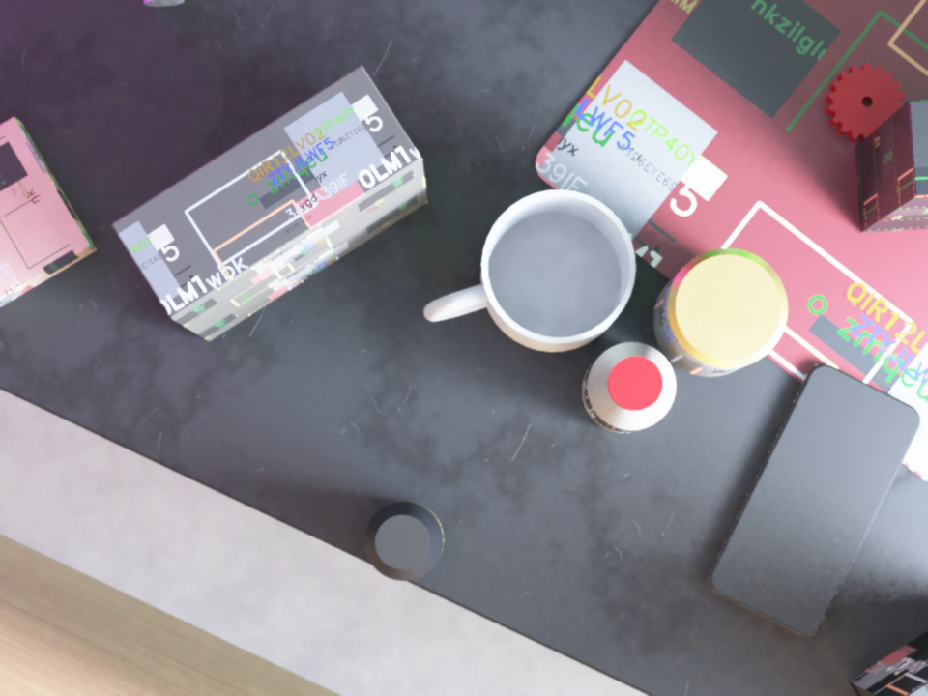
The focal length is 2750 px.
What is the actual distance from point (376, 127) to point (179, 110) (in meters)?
0.251

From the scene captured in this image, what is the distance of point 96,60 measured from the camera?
1638 mm

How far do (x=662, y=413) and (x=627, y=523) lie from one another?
0.107m

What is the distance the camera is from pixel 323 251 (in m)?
1.547

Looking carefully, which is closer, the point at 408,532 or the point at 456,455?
the point at 408,532

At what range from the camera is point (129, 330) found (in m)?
1.630

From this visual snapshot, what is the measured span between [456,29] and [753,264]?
0.254 m

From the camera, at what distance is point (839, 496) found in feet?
5.298

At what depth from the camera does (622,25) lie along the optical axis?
5.379 feet

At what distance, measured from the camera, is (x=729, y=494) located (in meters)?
1.625

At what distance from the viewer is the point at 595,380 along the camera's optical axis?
153.8 cm

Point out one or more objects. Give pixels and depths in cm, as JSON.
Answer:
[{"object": "box", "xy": [276, 207], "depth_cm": 141.8}]

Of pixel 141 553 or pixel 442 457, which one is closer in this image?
pixel 442 457

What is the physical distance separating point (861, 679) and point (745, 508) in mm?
119

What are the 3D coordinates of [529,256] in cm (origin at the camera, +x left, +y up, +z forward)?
(-3.9, 5.4, 162.6)

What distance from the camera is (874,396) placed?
1.618m

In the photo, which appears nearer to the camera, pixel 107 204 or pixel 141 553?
pixel 107 204

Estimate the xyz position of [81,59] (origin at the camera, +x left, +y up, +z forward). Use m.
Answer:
(0.228, 0.172, 1.638)
